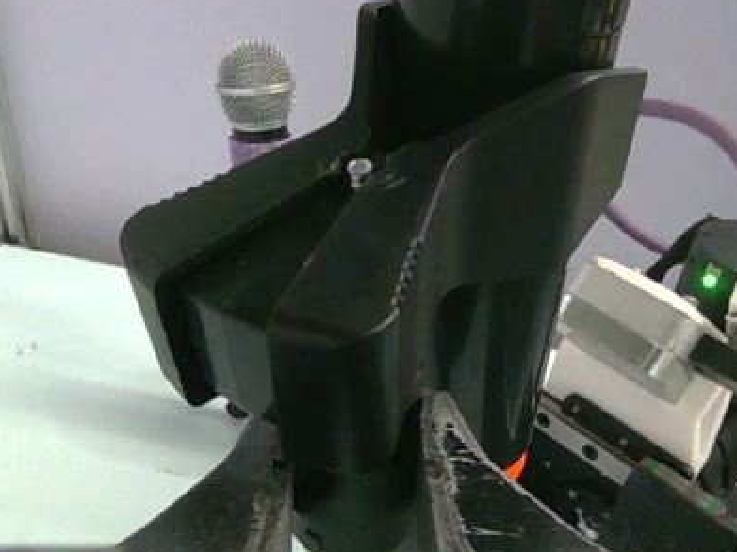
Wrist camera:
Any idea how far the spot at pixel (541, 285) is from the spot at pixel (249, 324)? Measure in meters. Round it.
0.06 m
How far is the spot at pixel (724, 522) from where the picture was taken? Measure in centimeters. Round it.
25 cm
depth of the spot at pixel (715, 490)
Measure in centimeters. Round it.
30 cm
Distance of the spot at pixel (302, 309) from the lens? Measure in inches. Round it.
4 in
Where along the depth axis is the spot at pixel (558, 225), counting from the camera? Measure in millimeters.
128 mm
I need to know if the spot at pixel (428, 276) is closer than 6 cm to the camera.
No
